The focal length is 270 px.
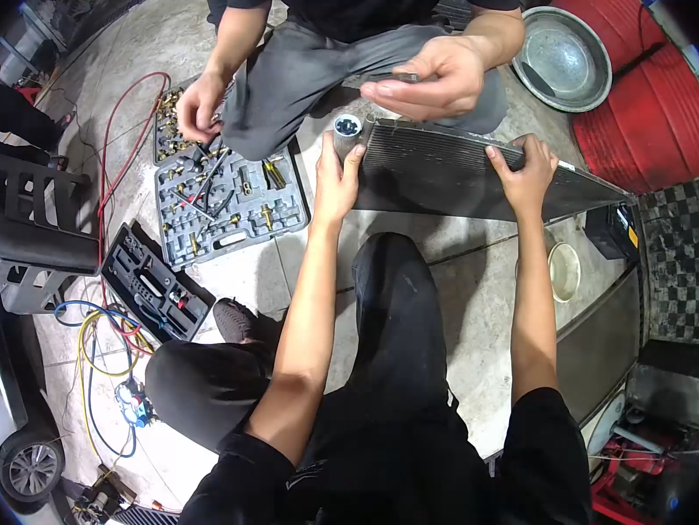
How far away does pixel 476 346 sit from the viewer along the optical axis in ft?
2.515

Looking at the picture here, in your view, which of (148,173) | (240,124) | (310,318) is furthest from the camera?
(148,173)

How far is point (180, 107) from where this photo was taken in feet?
0.940

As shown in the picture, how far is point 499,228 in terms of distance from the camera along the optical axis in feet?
2.614

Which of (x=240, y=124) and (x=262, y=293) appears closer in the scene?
(x=240, y=124)

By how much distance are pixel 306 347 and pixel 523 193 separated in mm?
376

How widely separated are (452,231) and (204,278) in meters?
0.755

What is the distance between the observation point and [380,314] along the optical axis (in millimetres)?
466

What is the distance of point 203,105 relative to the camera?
28.9 cm

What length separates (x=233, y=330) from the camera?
641 mm

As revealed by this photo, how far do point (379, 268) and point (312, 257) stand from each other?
0.571 ft

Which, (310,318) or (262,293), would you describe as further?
(262,293)

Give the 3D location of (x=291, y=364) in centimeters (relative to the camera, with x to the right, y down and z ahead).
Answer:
(-7.7, 13.5, 33.4)

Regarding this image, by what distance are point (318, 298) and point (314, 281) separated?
0.93 inches

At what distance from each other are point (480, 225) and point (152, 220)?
41.92 inches

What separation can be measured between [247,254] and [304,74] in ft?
1.626

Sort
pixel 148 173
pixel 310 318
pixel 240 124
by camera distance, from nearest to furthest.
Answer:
pixel 310 318, pixel 240 124, pixel 148 173

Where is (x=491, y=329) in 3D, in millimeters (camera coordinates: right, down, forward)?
(465, 217, 774)

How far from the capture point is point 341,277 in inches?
29.09

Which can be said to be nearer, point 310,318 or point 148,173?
point 310,318

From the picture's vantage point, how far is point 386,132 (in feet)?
1.033

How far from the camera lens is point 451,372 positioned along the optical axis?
0.755 meters

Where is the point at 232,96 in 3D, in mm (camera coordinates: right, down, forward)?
(-233, -334, 425)
